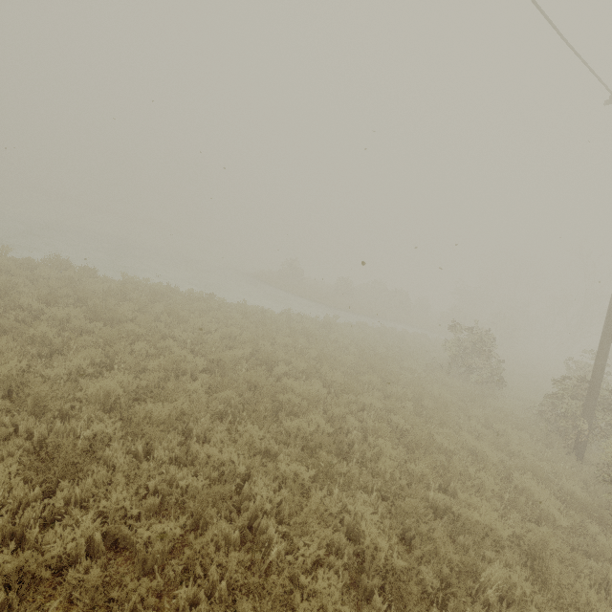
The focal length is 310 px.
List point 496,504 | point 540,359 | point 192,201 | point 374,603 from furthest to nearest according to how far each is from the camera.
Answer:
point 192,201
point 540,359
point 496,504
point 374,603

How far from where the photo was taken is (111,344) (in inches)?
275

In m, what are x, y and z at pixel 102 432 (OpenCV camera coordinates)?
(-3.24, 2.02, 4.88)

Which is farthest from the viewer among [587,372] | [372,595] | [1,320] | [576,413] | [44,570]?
[587,372]

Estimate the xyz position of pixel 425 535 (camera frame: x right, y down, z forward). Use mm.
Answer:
(1878, 3629, 4828)

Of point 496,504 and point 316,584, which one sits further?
point 496,504

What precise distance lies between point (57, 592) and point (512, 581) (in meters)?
5.48

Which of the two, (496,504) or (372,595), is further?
(496,504)

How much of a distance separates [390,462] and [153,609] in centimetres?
407

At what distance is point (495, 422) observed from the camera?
1000cm

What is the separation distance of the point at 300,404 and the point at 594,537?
20.7ft

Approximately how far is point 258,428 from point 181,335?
14.8 ft

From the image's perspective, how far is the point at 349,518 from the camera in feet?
15.2

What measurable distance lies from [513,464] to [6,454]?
377 inches

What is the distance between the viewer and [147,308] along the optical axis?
10.7m

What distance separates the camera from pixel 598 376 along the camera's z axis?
939cm

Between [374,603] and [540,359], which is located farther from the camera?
[540,359]

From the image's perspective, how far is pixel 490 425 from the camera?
9.97 metres

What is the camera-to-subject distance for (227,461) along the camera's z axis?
4.83 m

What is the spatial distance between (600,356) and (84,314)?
15.2m
